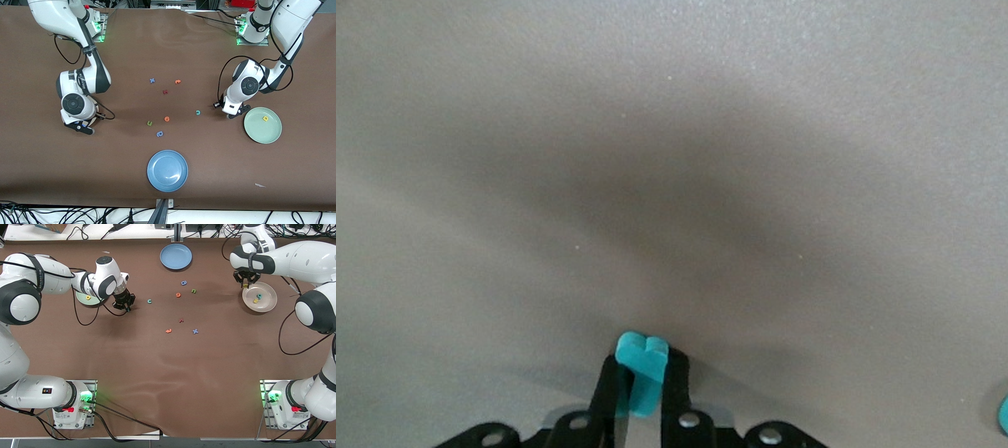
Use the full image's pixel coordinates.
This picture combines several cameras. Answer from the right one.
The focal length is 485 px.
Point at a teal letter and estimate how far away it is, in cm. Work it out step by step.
Pixel: (640, 361)
Edge pixels: (632, 404), (645, 336)
Apparent size = √((645 - 632)² + (404 - 336)²) = 69 px
True size ≈ 2.2 cm
Distance from the camera = focal length × true size / apparent size = 485 × 2.2 / 69 = 15.5 cm
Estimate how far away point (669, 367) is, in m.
0.149
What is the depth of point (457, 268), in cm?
14.5
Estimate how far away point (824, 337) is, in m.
0.151
